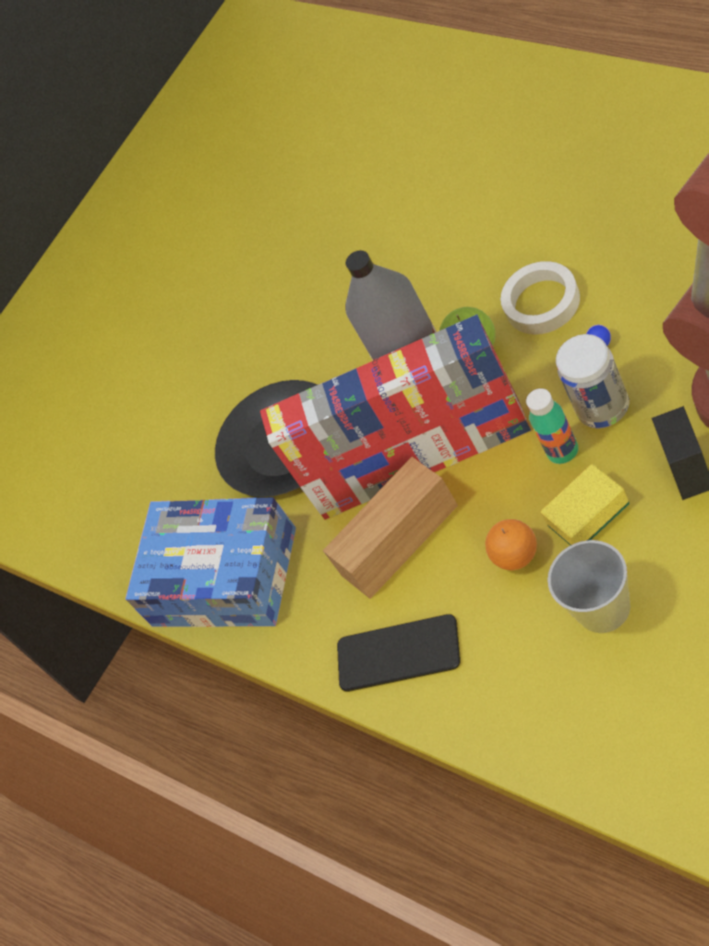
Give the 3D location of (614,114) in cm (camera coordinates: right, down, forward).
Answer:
(36.9, -50.9, 243.6)

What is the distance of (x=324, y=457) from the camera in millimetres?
2138

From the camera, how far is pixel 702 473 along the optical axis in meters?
2.032

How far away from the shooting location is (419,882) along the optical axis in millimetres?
2700

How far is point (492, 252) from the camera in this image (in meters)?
2.380

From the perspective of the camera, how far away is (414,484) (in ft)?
6.999

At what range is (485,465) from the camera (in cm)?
219.8

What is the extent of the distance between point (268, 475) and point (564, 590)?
48.7 cm

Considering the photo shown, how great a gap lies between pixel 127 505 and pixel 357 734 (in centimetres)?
71.6

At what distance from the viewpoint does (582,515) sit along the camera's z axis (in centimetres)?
206.2

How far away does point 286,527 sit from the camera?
87.44 inches

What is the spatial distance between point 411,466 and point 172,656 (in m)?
1.077

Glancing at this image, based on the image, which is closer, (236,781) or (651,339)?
(651,339)

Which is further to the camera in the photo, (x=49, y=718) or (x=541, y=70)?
(x=541, y=70)

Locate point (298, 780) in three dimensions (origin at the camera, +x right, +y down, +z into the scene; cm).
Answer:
(-9.3, 51.4, 287.0)

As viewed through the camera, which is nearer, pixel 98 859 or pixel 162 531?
pixel 162 531

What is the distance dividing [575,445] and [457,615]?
10.36 inches
